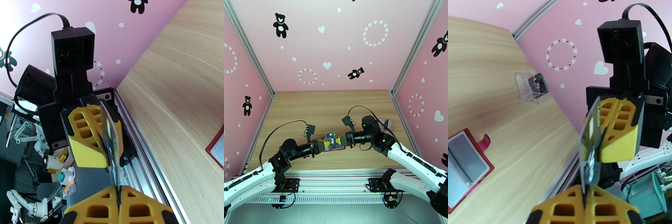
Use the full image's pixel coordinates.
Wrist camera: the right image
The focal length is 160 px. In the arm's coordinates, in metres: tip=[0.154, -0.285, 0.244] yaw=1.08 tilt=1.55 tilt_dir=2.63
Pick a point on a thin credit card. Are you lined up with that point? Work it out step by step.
Thin credit card: pixel (590, 147)
Where the gripper would land, going straight down: (477, 220)
Gap right in the image ≈ -0.015 m, after correcting for the viewing angle (in raw pixels, the point is right of the landing spot)
Gap up in the image ≈ 0.018 m
Image right, in the arm's axes = (cos(yaw), sin(yaw)) = (cos(1.08), sin(1.08)) = (0.471, 0.882)
Image up, in the arm's axes = (-sin(yaw), cos(yaw)) = (-0.882, 0.471)
Move = gap right · image right + gap up · image up = -0.015 · (0.471, 0.882) + 0.018 · (-0.882, 0.471) = (-0.023, -0.005) m
Goal = tip + move = (0.154, -0.285) + (-0.023, -0.005) = (0.131, -0.290) m
Length of the move = √((-0.023)² + (-0.005)²) = 0.024 m
Lined up (within 0.02 m)? 0.024 ≥ 0.02, so no
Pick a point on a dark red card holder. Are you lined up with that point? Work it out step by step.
Dark red card holder: pixel (461, 171)
Where the gripper would land, going straight down: (477, 220)
Gap right in the image ≈ -0.066 m
Gap up in the image ≈ 0.064 m
Image right, in the arm's axes = (cos(yaw), sin(yaw)) = (cos(1.08), sin(1.08)) = (0.471, 0.882)
Image up, in the arm's axes = (-sin(yaw), cos(yaw)) = (-0.882, 0.471)
Move = gap right · image right + gap up · image up = -0.066 · (0.471, 0.882) + 0.064 · (-0.882, 0.471) = (-0.088, -0.028) m
Goal = tip + move = (0.154, -0.285) + (-0.088, -0.028) = (0.066, -0.313) m
Length of the move = √((-0.088)² + (-0.028)²) = 0.092 m
Lined up (within 0.02 m)? 0.092 ≥ 0.02, so no
